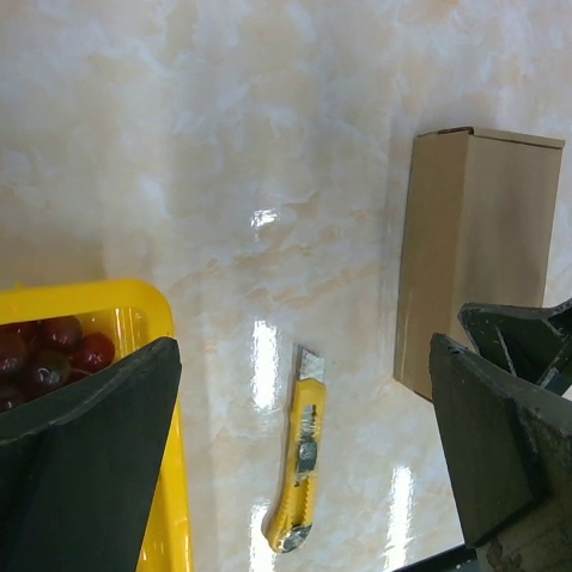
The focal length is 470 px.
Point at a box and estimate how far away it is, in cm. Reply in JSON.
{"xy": [482, 184], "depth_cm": 29.3}
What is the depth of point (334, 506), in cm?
35.5
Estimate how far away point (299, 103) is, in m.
0.285
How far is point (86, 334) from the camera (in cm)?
24.3
